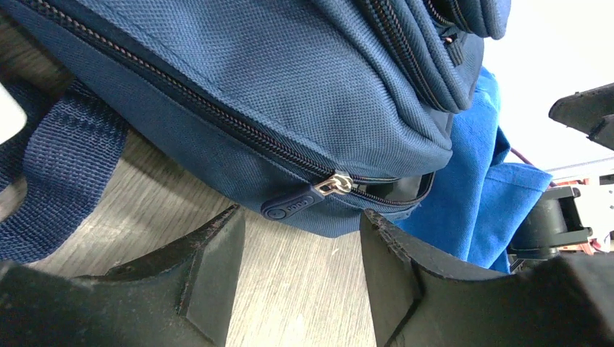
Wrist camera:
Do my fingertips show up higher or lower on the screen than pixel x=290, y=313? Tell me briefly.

The fingertips are higher in the photo.

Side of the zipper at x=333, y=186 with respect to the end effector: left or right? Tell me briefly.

The zipper at x=333, y=186? right.

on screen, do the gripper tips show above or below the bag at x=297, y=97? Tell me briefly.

In the camera image, the gripper tips are below the bag at x=297, y=97.

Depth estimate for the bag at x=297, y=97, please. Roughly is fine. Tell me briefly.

10 cm or so.

